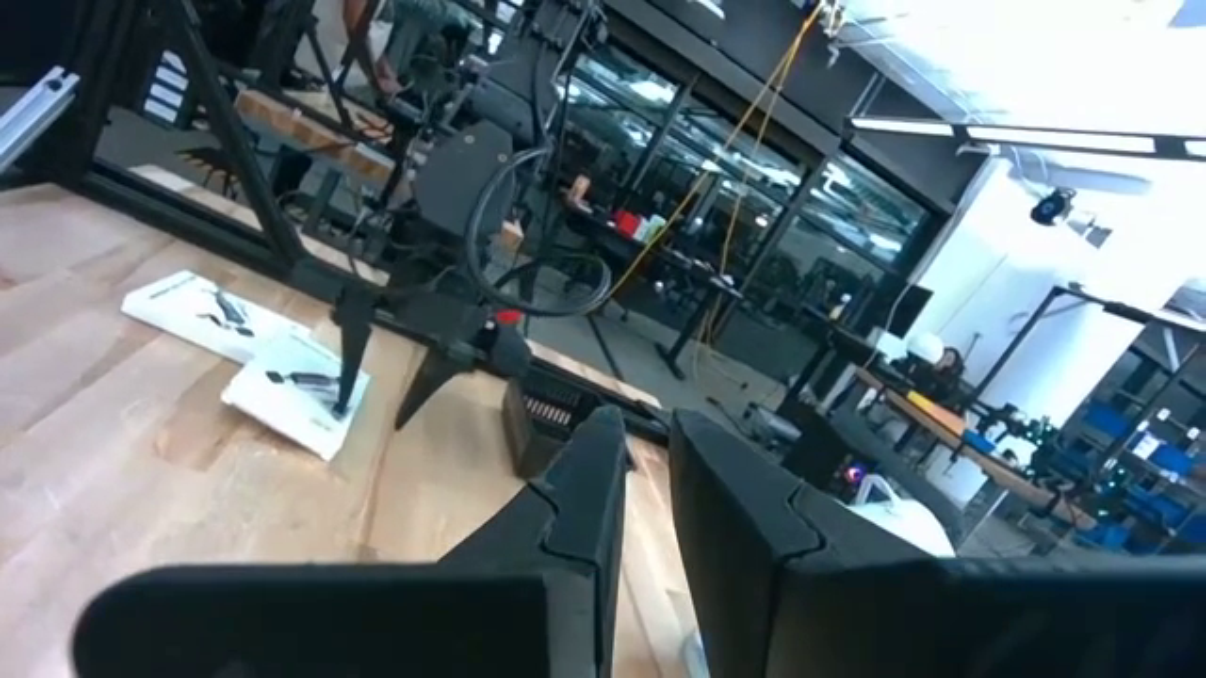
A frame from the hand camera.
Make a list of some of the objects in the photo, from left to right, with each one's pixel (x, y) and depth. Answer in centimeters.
1. black plastic bin: [539, 411]; 68.5 cm
2. blue chair: [1099, 417]; 338.6 cm
3. blue chair: [1112, 537]; 302.9 cm
4. blue chair: [1165, 511]; 300.6 cm
5. blue chair: [1167, 456]; 307.2 cm

